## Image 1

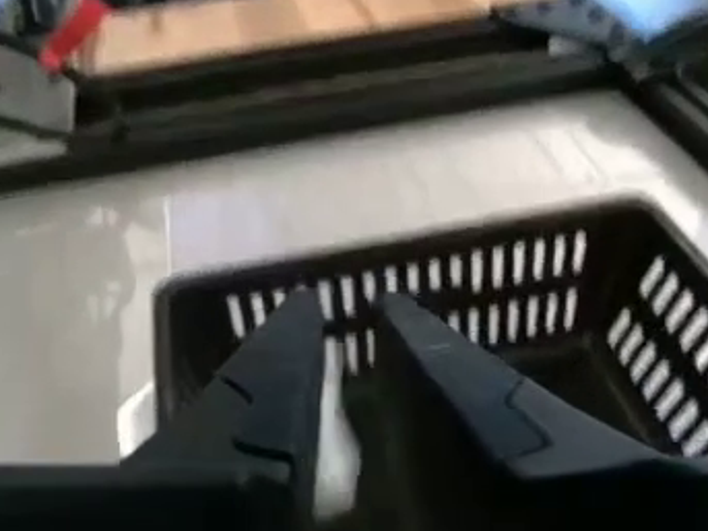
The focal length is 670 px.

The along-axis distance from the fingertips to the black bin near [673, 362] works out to 0.073 m.
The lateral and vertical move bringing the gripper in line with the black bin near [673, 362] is 0.099 m to the right and 0.053 m down.
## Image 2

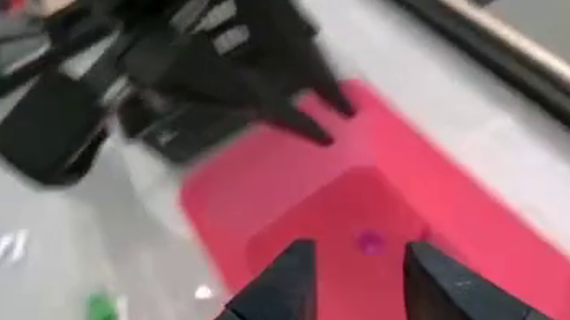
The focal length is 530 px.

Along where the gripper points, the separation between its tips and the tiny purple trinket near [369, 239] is 0.189 m.
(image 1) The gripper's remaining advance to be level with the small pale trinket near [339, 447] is 0.073 m.
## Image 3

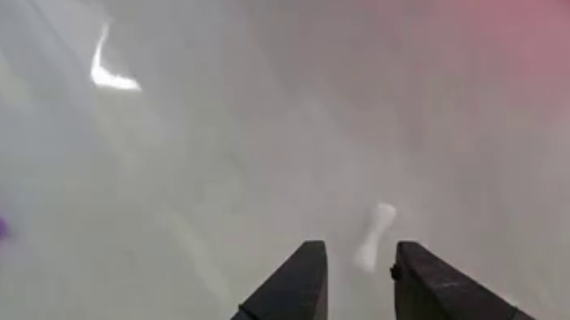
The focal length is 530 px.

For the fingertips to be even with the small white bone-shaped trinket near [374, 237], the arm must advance 0.074 m.
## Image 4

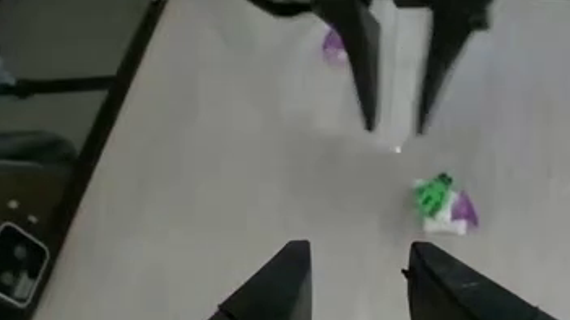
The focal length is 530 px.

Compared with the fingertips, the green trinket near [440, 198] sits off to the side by 0.059 m to the right.
